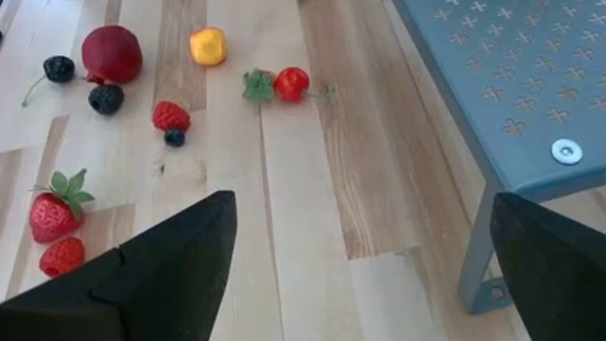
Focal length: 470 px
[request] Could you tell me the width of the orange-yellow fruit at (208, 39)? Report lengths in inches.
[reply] approx. 1.2 inches
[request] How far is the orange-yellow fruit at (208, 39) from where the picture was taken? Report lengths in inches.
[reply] approx. 15.1 inches
